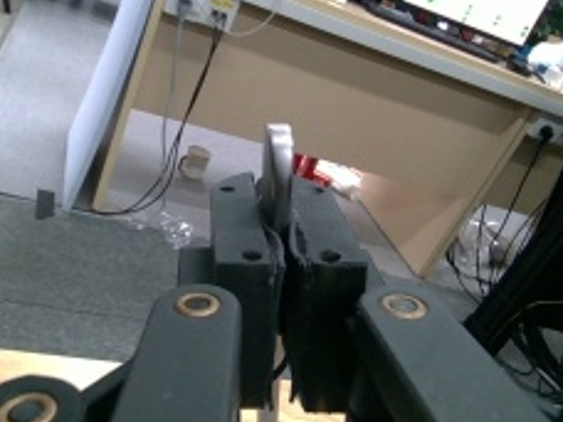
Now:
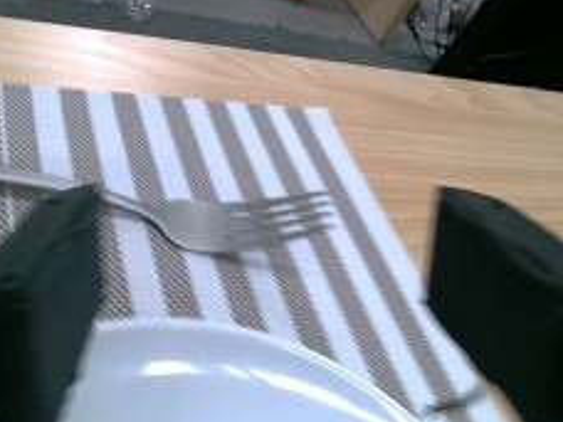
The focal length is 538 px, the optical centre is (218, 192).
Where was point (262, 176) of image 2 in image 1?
out of view
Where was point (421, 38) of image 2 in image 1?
[461, 273]
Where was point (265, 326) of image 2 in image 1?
out of view
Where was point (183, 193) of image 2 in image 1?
out of view
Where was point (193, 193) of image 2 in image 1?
out of view
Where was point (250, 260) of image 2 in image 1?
out of view
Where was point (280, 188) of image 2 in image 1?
out of view
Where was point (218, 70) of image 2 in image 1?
hidden
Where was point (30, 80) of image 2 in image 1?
out of view
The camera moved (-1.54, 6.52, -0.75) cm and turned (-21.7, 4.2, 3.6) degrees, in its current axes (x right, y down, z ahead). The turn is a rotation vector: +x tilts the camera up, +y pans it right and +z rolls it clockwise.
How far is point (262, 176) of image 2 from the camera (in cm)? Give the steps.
Same point in image 1: out of view, so can't triangulate
Estimated depth ~ 23.6 cm
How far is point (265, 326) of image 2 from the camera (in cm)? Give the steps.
Same point in image 1: out of view, so can't triangulate
Estimated depth ~ 18.5 cm
